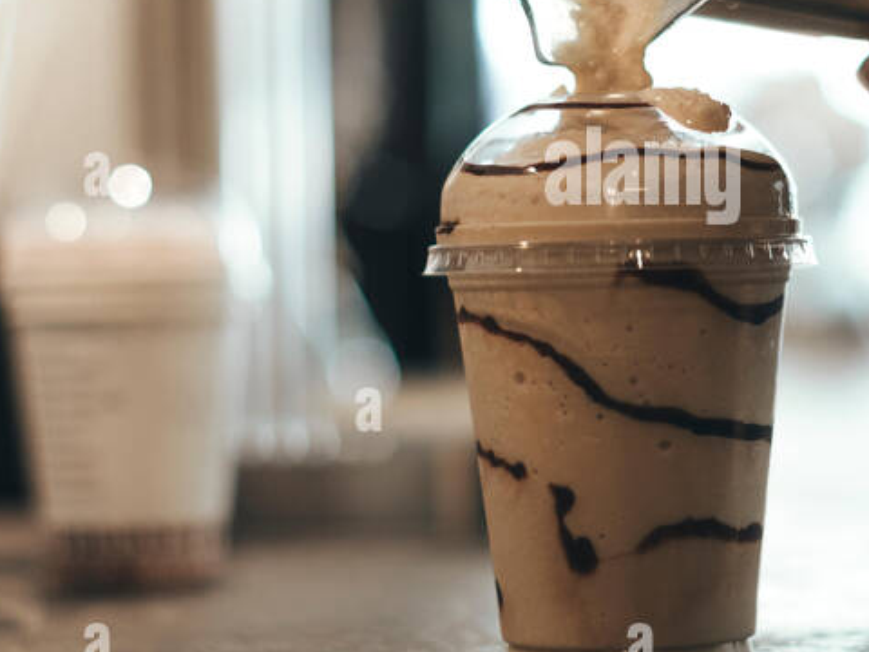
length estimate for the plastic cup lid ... 9 centimeters.
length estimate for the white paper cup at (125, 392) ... 12 centimeters.
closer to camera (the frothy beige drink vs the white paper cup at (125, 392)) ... The frothy beige drink.
